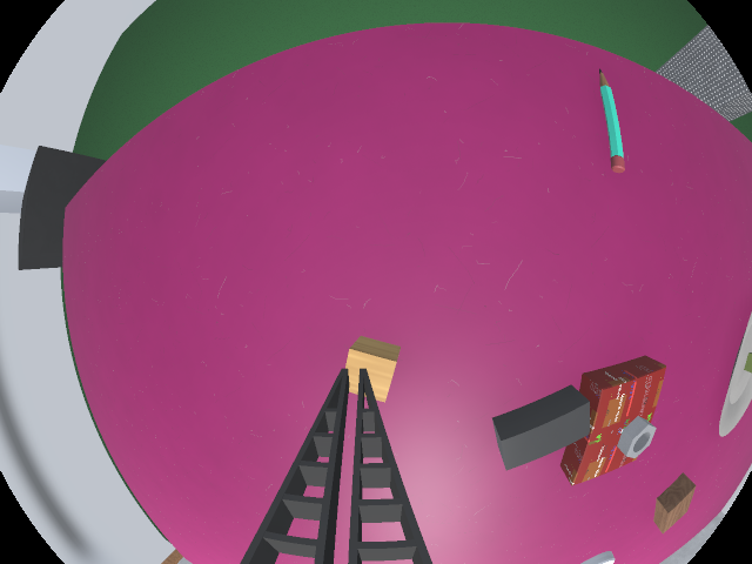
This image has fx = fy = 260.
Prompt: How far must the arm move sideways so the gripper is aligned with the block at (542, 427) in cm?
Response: right 10.4

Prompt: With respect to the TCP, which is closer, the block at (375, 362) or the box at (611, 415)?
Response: block

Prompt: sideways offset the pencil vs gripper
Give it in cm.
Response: right 17.2

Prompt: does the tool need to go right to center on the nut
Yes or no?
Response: yes

